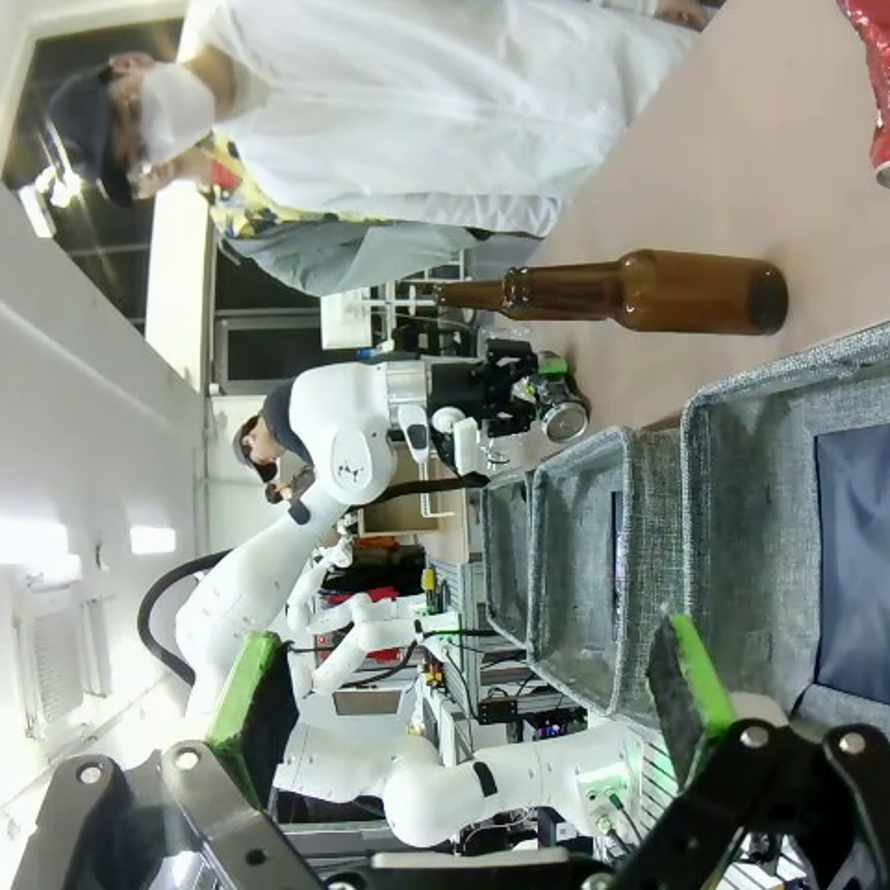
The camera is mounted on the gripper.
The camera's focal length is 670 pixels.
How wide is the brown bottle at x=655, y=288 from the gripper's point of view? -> 5.1 centimeters
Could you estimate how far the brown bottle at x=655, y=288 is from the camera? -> 39.9 centimeters
